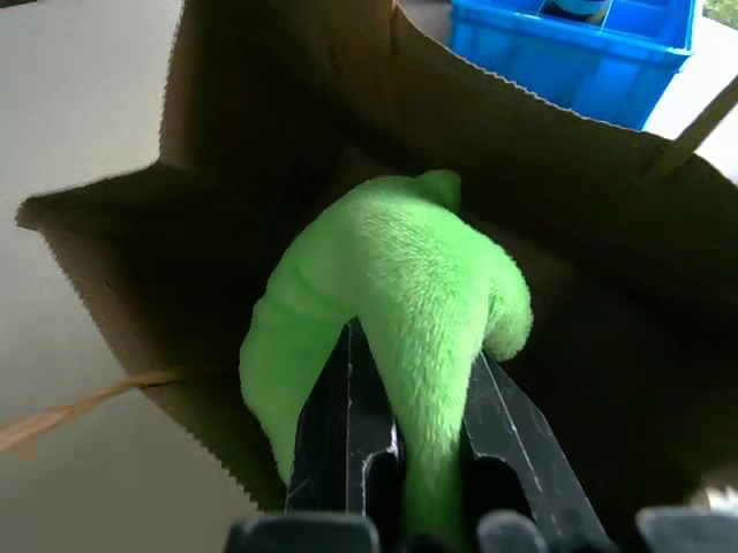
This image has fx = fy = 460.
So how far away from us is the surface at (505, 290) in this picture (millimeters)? Estimated at 84 millimeters.
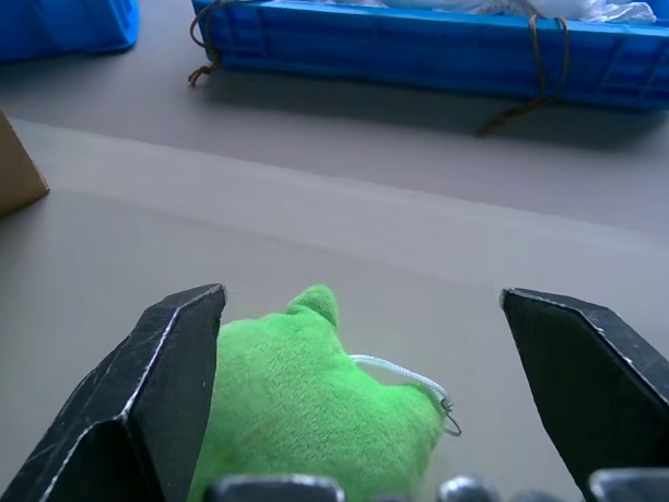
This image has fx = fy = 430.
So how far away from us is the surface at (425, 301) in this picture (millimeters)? Estimated at 213 millimeters.
